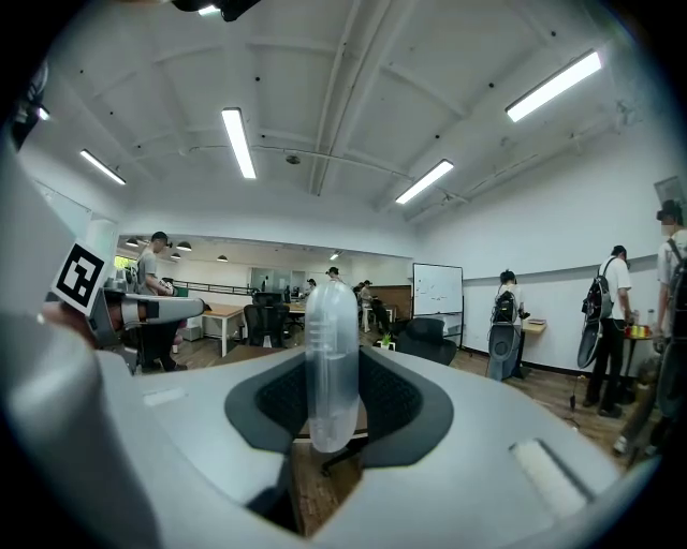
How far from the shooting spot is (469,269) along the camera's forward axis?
2713 mm

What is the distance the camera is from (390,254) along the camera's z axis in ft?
12.951

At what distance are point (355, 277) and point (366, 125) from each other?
5.317m

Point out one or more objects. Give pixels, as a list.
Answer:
- plastic bottle (330, 359)

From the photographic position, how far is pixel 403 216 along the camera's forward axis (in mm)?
4172

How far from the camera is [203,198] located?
2751mm

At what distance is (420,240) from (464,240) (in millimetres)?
1336

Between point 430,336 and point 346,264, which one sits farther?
point 346,264

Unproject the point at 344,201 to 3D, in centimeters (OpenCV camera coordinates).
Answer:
(-1.3, -167.9, 373.8)

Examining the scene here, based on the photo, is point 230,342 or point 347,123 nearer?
point 347,123

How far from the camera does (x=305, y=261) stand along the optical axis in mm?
5782

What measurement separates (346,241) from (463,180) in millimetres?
2751

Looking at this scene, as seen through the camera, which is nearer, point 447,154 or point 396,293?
point 447,154

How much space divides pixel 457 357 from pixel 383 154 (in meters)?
3.896

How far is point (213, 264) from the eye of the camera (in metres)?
4.950

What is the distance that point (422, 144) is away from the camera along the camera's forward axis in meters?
2.003

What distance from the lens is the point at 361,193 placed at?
3.584 meters

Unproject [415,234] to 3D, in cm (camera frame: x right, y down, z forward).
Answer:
(197.6, -100.2, 422.2)
